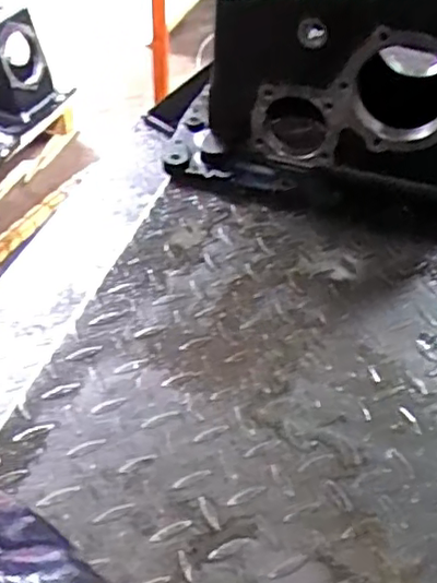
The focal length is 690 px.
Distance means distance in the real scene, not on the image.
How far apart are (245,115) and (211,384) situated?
0.334 m

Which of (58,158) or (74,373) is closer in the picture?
(74,373)

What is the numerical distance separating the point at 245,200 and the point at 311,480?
340mm

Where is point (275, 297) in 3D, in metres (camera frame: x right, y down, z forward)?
(0.054, 0.006, 0.643)

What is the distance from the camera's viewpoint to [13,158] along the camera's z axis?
1.705 meters

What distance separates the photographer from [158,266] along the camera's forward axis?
2.204 feet

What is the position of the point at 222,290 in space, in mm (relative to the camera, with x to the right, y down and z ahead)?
(4, 0, 652)

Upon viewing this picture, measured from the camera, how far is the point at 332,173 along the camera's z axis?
74.6 centimetres

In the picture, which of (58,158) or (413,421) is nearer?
(413,421)

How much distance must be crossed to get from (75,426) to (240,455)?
13.1 centimetres

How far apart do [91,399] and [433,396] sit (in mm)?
284

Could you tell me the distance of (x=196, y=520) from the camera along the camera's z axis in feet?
1.587

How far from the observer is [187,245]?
0.699 m

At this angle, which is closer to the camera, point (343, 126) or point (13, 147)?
point (343, 126)

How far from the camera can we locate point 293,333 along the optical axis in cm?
61.3

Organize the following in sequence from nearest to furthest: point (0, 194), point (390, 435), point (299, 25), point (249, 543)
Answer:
point (249, 543)
point (390, 435)
point (299, 25)
point (0, 194)

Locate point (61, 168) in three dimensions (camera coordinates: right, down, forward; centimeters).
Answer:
(-37.9, -29.7, 172.5)

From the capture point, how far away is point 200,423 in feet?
1.784

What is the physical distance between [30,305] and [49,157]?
2.732ft

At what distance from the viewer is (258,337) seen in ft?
1.999

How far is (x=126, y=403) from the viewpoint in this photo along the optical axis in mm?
558

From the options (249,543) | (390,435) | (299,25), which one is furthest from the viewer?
(299,25)

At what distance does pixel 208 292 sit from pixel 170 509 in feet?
0.739
